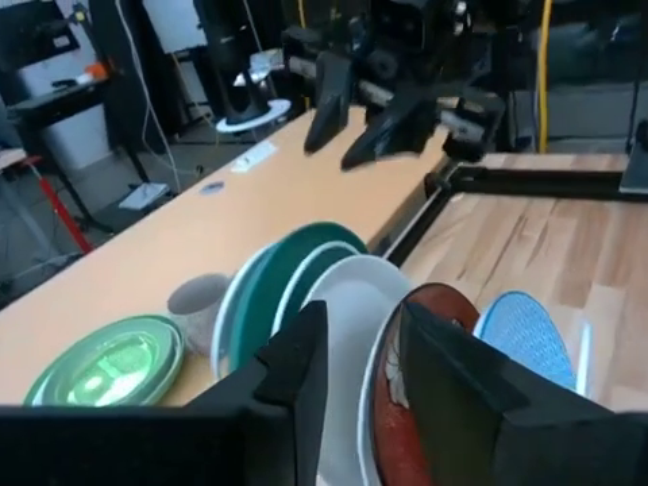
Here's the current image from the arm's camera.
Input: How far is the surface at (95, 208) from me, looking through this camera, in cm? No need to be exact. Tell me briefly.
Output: Approximately 329 cm.
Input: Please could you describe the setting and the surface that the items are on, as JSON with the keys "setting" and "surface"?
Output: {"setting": "an indoor workspace or lab with robotic equipment", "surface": "light wood-coloured tabletops"}
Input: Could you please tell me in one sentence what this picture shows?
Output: A robot's gripper reaches towards a row of upright plates in several colours, with a greyish cup and some green dishes beside them and another dark robotic gripper behind.
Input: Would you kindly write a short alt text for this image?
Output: Black gripper fingers around upright plates, with a second robotic gripper in the background.
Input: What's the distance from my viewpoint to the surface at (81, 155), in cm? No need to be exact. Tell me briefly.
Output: Roughly 370 cm.
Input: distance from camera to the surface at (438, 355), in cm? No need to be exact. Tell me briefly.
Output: About 8 cm from the camera.
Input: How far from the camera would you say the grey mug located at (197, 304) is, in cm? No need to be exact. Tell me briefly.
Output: Around 64 cm.
